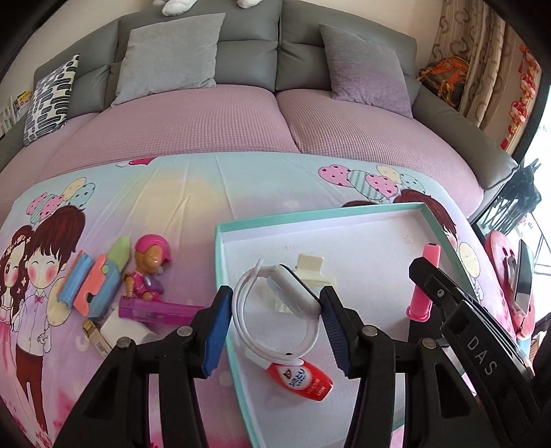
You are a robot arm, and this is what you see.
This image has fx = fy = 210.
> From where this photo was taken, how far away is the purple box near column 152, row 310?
15.0 cm
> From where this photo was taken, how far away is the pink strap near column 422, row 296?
12.4 cm
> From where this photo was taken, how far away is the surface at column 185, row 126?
38.6 cm
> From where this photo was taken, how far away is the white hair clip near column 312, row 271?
18.3 cm
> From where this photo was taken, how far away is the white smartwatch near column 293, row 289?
11.6 cm
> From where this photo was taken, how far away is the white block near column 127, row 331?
13.6 cm
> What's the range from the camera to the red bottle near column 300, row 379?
13.2 cm
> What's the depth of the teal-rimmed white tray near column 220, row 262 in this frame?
18.1 cm
